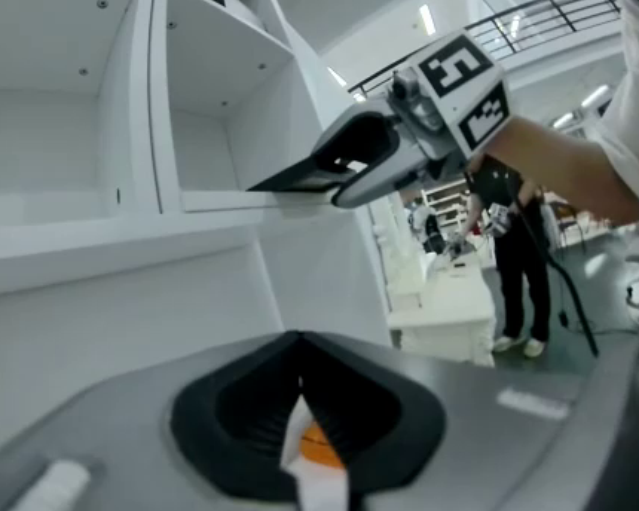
(1) Farther one, the spot at pixel [241, 199] or the spot at pixel [208, 293]?
Solution: spot at pixel [208, 293]
(2) What's the z-distance of the spot at pixel [324, 147] from the camera? (Unit: centimetres) Round it. Leave out the unit.
Solution: 23
(3) Identify the one closer to the camera: the spot at pixel [128, 366] or the spot at pixel [185, 277].
Solution: spot at pixel [128, 366]
(4) is the spot at pixel [223, 193] nearer to camera compared to the spot at pixel [299, 70]
Solution: Yes
(5) How far is the spot at pixel [128, 366] located from the spot at pixel [299, 70]? (Unit: centimetres) Round it. Leave out the unit.
Solution: 58
